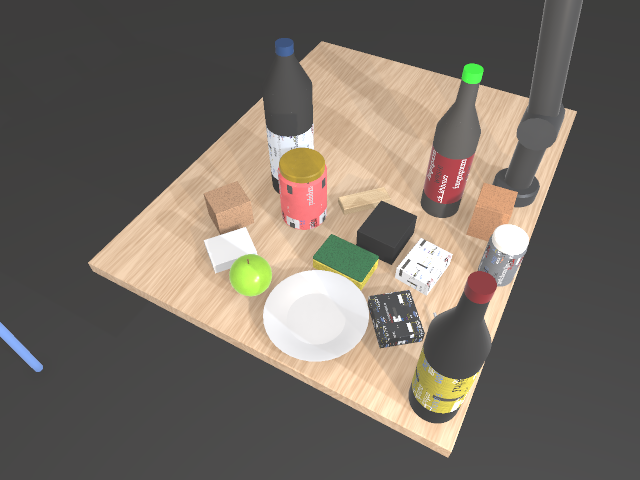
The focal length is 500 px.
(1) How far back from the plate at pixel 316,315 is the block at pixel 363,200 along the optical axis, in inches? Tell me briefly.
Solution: Something like 5.9 inches.
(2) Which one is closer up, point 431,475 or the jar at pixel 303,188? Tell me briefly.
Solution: It's the jar at pixel 303,188.
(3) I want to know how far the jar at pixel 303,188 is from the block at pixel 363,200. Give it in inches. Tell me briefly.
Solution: It's about 6.4 inches.
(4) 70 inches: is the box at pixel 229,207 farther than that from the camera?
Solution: no
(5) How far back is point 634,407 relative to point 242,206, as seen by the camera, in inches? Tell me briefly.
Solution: Roughly 28.3 inches.
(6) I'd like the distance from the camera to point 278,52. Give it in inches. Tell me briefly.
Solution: Somewhere near 32.0 inches.
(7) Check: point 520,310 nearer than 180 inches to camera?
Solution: yes
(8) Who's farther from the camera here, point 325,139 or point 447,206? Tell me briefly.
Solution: Point 325,139 sits farther back.
